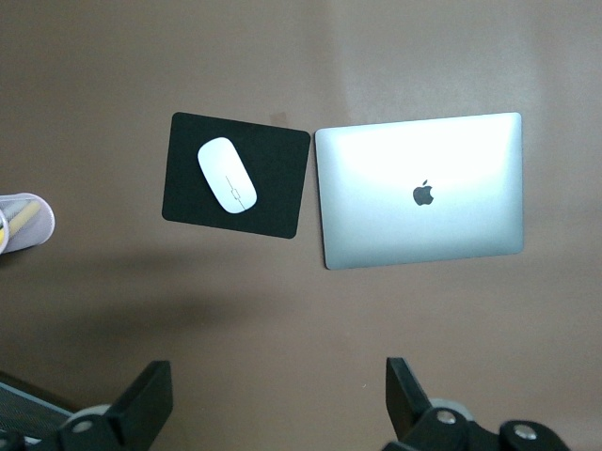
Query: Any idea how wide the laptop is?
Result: About 8.3 inches
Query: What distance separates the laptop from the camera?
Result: About 21.4 inches
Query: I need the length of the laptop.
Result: About 12.0 inches
